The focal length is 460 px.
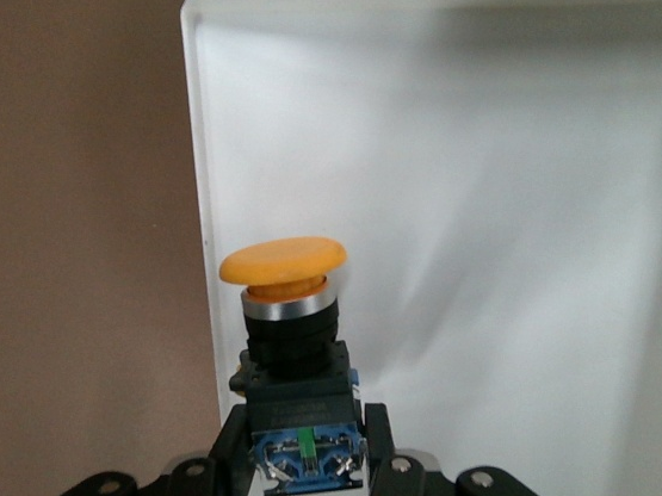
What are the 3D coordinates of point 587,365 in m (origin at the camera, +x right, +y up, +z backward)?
(0.114, -0.052, -0.200)

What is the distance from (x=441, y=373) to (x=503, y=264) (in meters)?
0.056

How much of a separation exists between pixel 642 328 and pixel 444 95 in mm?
133

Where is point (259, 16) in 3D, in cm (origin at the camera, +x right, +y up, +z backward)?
(-2.5, 8.2, -16.4)

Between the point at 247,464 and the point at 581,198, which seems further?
the point at 581,198

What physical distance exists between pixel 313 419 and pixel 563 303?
0.121 metres

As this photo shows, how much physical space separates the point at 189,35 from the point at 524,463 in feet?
0.755

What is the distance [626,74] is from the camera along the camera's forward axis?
0.570 feet

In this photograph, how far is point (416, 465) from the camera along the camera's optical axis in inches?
4.50

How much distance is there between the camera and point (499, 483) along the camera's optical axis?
0.103 metres

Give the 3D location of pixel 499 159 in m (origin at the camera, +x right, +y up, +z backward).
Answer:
(0.067, 0.035, -0.182)

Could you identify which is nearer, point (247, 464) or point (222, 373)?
point (247, 464)

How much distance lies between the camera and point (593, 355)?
19.9 cm

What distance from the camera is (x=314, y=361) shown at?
0.477 ft

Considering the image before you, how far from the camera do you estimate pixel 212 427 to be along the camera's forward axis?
432mm

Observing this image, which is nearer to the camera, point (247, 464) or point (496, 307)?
point (247, 464)

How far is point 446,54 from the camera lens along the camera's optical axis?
173mm

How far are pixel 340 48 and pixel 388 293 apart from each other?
0.099m

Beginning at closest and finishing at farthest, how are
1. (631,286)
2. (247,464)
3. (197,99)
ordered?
1. (247,464)
2. (197,99)
3. (631,286)

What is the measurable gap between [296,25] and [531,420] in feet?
0.639

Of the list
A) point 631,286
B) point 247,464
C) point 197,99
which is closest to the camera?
point 247,464

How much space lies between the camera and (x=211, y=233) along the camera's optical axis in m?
0.185

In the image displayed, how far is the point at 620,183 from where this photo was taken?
18.3 cm
